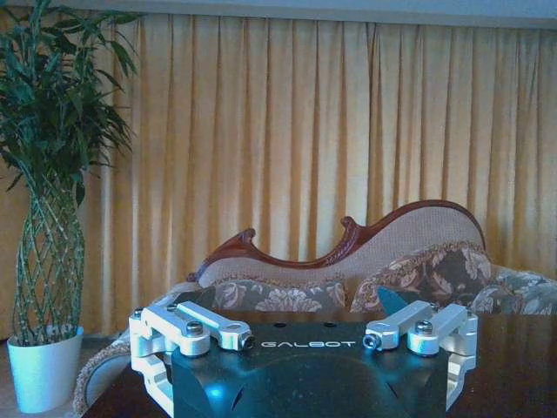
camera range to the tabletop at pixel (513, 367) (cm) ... 54
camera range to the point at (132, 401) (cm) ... 43
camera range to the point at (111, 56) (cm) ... 239
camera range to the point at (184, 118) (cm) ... 244
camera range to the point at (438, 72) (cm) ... 253
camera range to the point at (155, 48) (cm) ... 241
